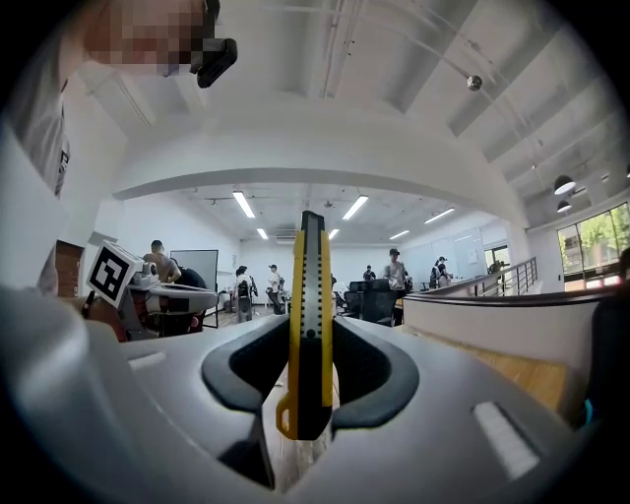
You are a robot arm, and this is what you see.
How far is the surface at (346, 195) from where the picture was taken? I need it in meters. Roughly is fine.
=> 4.28 meters.
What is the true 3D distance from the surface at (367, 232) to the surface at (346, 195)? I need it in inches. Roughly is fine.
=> 106 inches.
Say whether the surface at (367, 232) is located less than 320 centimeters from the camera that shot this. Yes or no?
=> No.
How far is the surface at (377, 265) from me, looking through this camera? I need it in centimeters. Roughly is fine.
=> 662 centimeters.
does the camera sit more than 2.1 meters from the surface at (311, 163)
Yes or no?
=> No.
